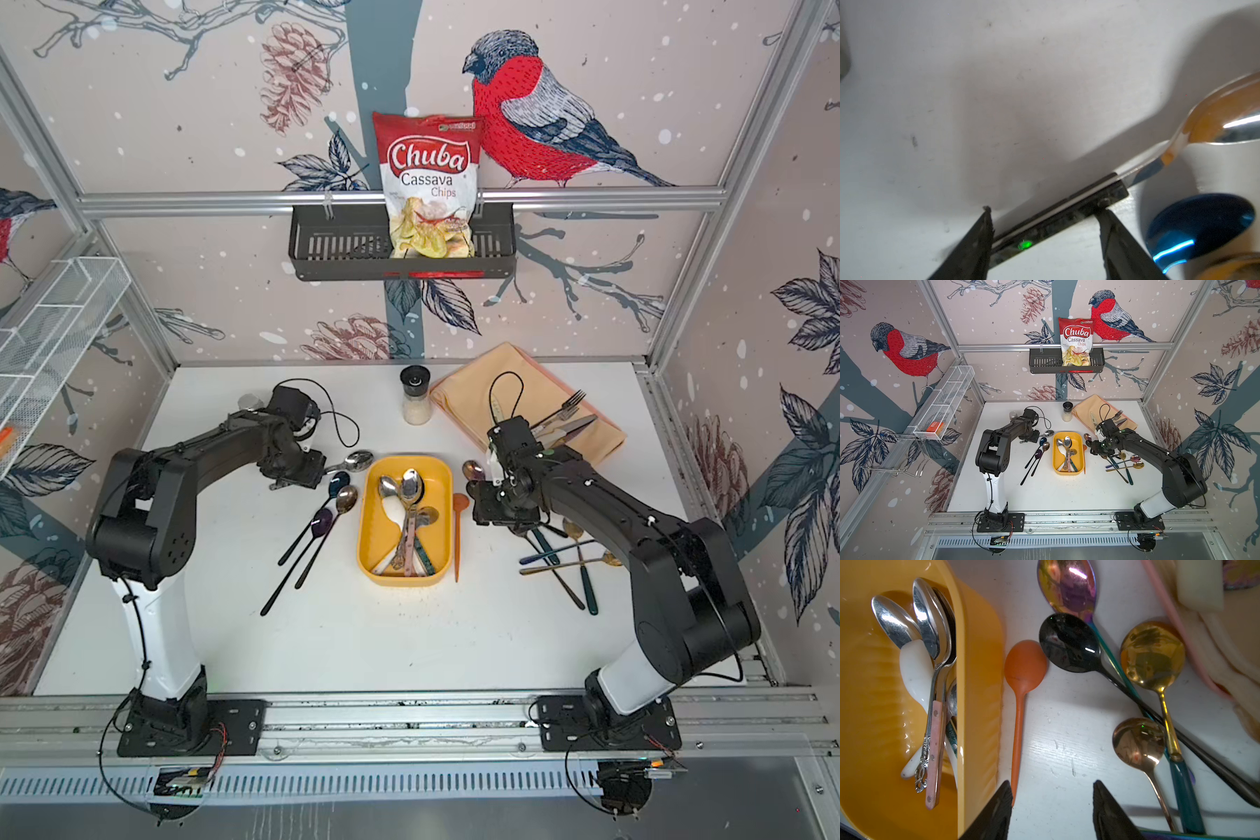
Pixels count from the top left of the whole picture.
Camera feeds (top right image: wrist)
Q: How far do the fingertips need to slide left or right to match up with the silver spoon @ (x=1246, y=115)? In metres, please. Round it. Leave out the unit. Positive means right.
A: 0.09
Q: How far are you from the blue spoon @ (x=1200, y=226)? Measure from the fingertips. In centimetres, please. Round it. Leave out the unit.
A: 7
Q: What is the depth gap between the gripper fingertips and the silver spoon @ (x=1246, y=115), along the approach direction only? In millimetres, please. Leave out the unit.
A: 10
